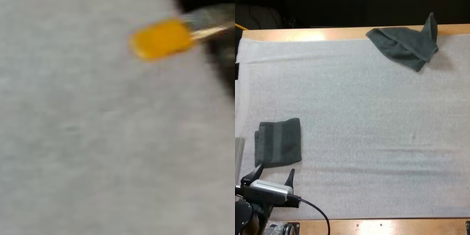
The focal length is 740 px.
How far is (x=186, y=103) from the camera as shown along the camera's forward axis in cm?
45.6

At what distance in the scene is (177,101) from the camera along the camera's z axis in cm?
45.9

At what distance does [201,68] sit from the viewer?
1.557 feet

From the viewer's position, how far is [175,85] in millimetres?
468

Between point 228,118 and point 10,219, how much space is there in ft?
0.458

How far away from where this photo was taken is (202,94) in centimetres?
45.9

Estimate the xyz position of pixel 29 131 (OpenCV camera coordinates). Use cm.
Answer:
(-5.5, 0.8, 46.2)

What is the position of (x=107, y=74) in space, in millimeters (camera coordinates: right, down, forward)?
(-7, -28, 486)

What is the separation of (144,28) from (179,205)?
0.491ft

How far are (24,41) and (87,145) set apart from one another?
0.114 meters

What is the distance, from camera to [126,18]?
1.707ft

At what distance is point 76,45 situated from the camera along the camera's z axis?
1.674 feet

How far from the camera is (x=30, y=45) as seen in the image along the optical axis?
518mm

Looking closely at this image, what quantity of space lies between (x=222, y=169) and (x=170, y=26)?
12.6 centimetres

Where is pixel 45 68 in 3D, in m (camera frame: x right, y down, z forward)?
(-0.048, -0.033, 0.500)

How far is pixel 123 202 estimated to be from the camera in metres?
0.411
